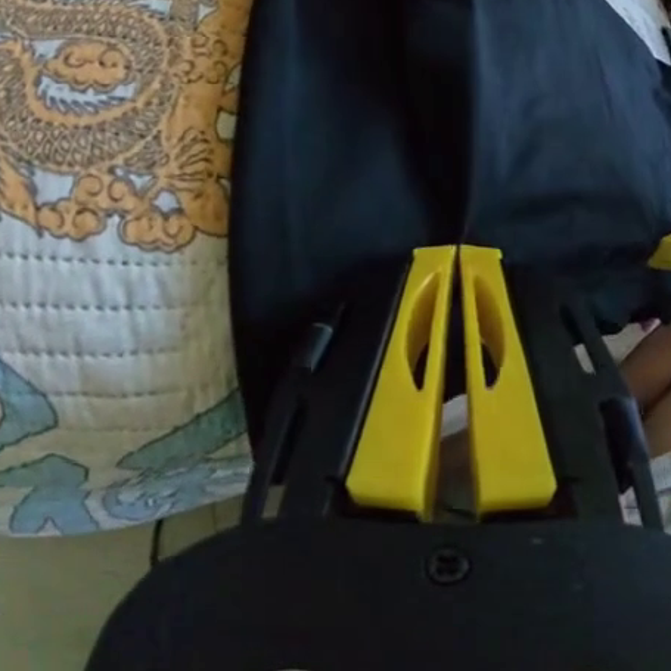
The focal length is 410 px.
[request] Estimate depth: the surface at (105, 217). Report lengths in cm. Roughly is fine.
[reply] Looks like 11 cm.
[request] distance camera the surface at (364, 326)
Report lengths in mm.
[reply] Estimated at 97 mm.
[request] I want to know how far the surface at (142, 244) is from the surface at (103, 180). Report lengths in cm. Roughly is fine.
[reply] The distance is about 2 cm.
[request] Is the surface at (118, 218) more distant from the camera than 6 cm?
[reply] yes
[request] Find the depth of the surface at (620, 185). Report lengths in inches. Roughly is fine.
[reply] 9 in or so.
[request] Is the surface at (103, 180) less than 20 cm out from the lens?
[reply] yes
